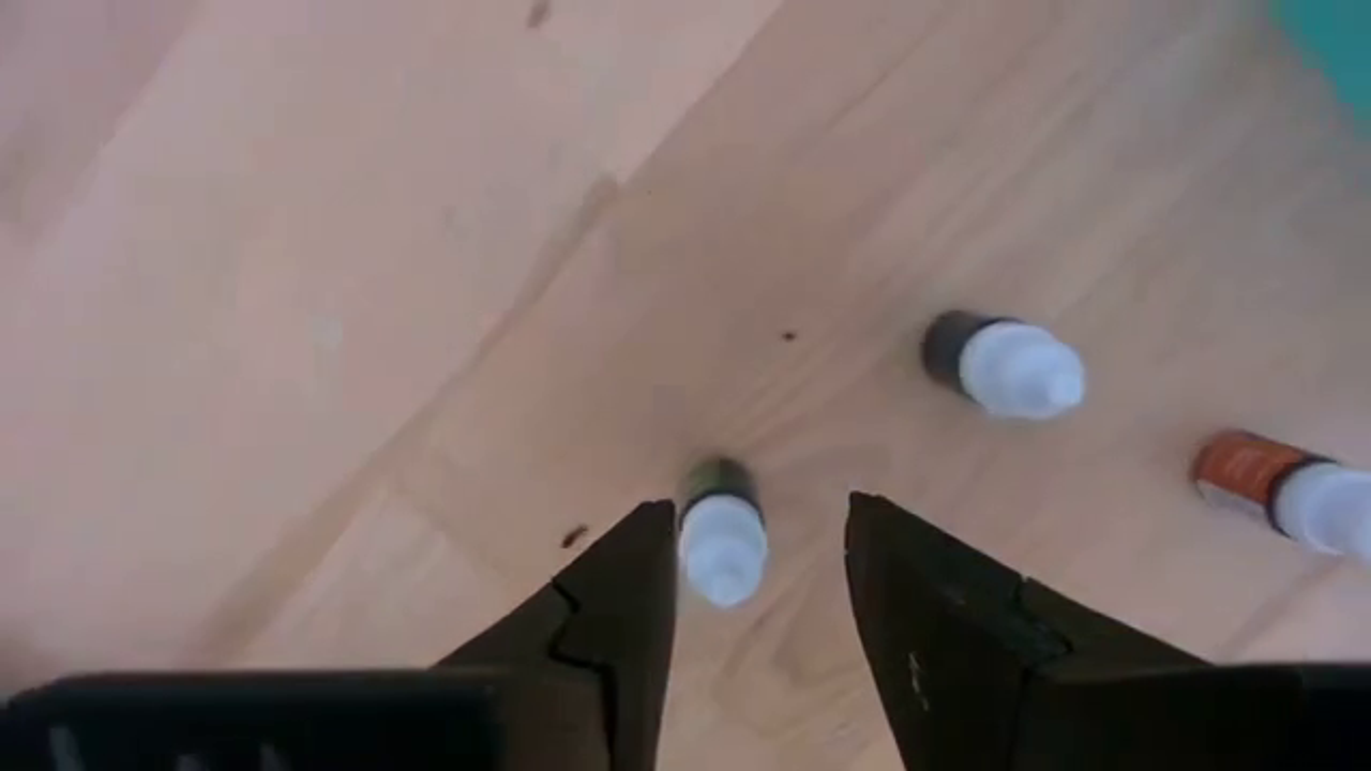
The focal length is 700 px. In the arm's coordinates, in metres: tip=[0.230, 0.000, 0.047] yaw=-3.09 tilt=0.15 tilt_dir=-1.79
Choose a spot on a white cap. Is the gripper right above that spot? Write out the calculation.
White cap: at (720, 547)
Where the gripper would land: (725, 425)
Gap right in the image ~ -0.005 m
Gap up in the image ~ -0.014 m
Image right, in the arm's axes = (cos(yaw), sin(yaw)) = (cos(-3.09), sin(-3.09)) = (-0.999, -0.052)
Image up, in the arm's axes = (-sin(yaw), cos(yaw)) = (0.052, -0.999)
Move = gap right * image right + gap up * image up = -0.005 * (-0.999, -0.052) + (-0.014) * (0.052, -0.999) = (0.004, 0.014) m
Goal = tip + move = (0.230, 0.000) + (0.004, 0.014) = (0.234, 0.014) m
Length of the move = sqrt(0.004**2 + 0.014**2) = 0.015 m
Lined up (within 0.02 m)? 0.015 < 0.02, so yes
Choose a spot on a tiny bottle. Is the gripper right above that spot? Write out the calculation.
Tiny bottle: at (1264, 478)
Where the gripper would land: (725, 425)
Gap right in the image ~ 0.115 m
Gap up in the image ~ -0.008 m
Image right, in the arm's axes = (cos(yaw), sin(yaw)) = (cos(-3.09), sin(-3.09)) = (-0.999, -0.052)
Image up, in the arm's axes = (-sin(yaw), cos(yaw)) = (0.052, -0.999)
Move = gap right * image right + gap up * image up = 0.115 * (-0.999, -0.052) + (-0.008) * (0.052, -0.999) = (-0.115, 0.002) m
Goal = tip + move = (0.230, 0.000) + (-0.115, 0.002) = (0.115, 0.002) m
Length of the move = sqrt((-0.115)**2 + 0.002**2) = 0.115 m
Lined up (within 0.02 m)? 0.115 >= 0.02, so no
